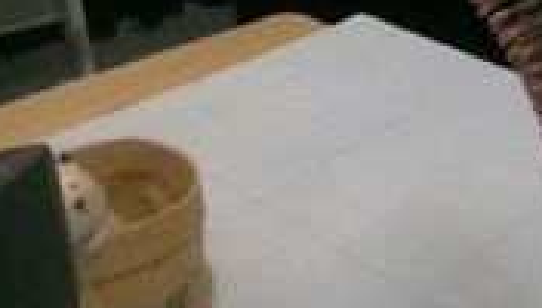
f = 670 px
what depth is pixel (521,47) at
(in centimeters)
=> 15.4 centimeters
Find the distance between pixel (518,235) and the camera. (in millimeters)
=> 367 millimeters
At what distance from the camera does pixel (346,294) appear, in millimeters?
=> 330 millimeters
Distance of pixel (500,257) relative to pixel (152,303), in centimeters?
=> 19.0 centimeters
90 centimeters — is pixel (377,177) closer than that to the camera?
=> yes
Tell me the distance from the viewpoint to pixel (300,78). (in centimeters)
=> 53.7 centimeters
